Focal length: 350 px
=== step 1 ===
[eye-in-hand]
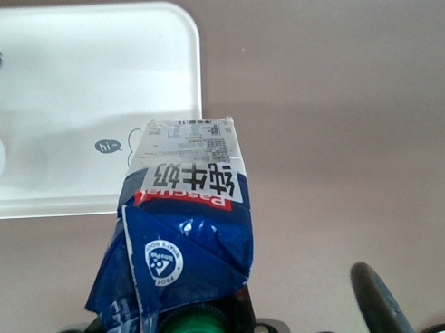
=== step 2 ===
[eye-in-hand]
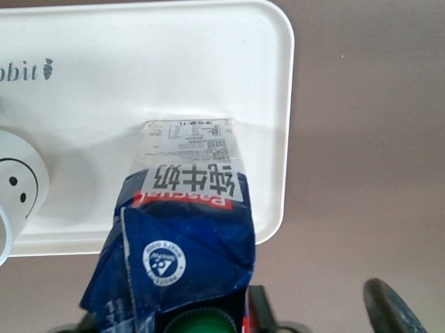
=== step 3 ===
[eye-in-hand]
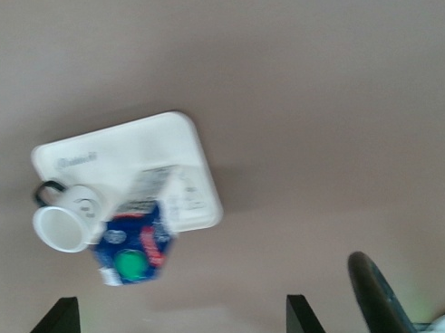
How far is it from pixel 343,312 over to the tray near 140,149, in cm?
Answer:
Going straight from pixel 343,312 to the tray near 140,149 covers 50.2 centimetres.
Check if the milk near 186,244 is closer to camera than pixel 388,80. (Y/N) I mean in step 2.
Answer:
Y
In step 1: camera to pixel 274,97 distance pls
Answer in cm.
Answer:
The estimated depth of pixel 274,97 from the camera is 37.3 centimetres.
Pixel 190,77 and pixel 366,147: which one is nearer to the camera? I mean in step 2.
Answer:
Of pixel 366,147 and pixel 190,77, the one nearer the lens is pixel 190,77.
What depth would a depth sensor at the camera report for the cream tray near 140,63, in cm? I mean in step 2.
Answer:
The cream tray near 140,63 has a depth from the camera of 27.5 centimetres.
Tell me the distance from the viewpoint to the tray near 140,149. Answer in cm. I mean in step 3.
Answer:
The camera is separated from the tray near 140,149 by 58.5 centimetres.
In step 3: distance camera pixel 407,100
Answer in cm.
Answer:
Relative to the camera, pixel 407,100 sits at a depth of 49.7 centimetres.
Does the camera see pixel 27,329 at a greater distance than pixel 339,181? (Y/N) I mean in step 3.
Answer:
Y
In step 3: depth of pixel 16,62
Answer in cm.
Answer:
Measured from the camera, pixel 16,62 is 55.3 centimetres away.
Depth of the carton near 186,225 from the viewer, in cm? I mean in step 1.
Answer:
The distance between the lens and the carton near 186,225 is 12.0 centimetres.
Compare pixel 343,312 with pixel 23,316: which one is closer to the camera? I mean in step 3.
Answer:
Out of pixel 343,312 and pixel 23,316, closest to the camera is pixel 343,312.
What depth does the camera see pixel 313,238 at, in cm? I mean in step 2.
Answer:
From the lens, pixel 313,238 is about 36.5 centimetres away.
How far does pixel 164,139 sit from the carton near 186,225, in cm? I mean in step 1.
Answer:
As the crow flies, the carton near 186,225 to pixel 164,139 is 9.1 centimetres.
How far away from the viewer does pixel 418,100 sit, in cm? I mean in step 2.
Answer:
Relative to the camera, pixel 418,100 sits at a depth of 31.1 centimetres.
